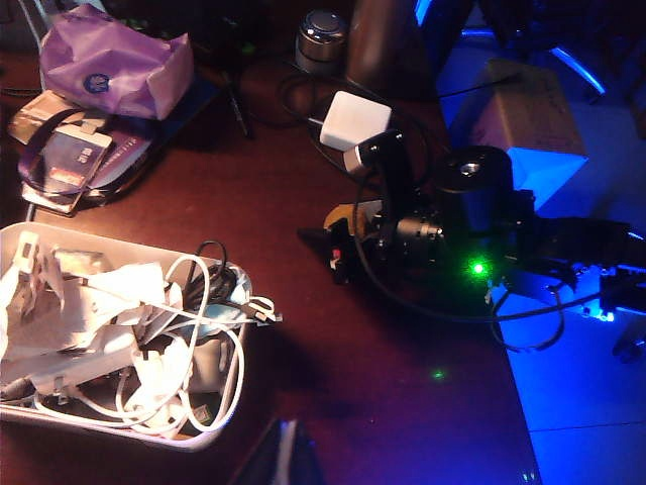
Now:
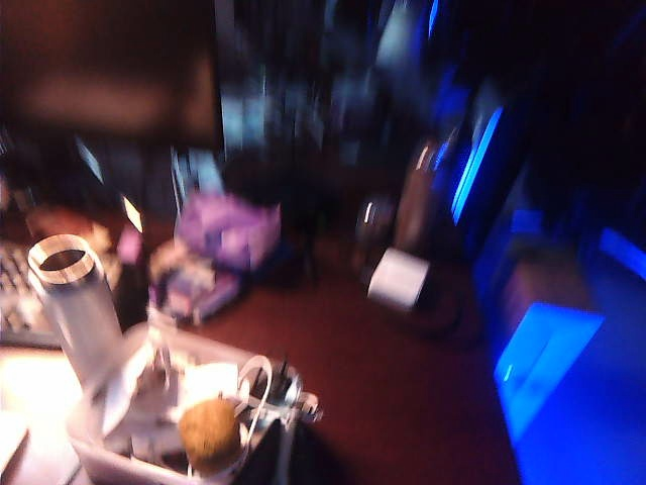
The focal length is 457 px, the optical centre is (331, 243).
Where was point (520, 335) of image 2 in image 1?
hidden
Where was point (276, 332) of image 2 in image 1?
[206, 207]
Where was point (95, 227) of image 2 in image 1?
out of view
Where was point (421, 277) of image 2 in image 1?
[382, 120]
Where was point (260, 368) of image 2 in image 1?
[193, 266]
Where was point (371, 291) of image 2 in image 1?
[324, 140]
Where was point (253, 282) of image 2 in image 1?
[166, 142]
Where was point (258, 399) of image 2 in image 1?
[195, 305]
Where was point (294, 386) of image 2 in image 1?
[240, 289]
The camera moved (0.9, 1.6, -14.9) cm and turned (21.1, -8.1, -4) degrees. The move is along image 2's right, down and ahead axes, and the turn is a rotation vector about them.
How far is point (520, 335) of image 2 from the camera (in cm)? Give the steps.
Same point in image 1: hidden, so can't triangulate
Estimated depth ≈ 76.5 cm
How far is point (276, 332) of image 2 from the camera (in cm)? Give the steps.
Same point in image 1: (206, 207)
Lens distortion: small
Corrected for the turn = (206, 207) rotated by (-21.1, 8.1, 4) degrees = (268, 371)
Shift in y = 371 − 332 = 39 px
Pixels from centre = 371 − 243 = 128 px
Depth = (focal length × move down − pixels from centre × move ahead) ÷ shift = (457 × 1.6 − 128 × (-14.9)) ÷ 39 = (731.2 − (-1907.2)) ÷ 39 = 2638.4 ÷ 39 = 67.7 cm
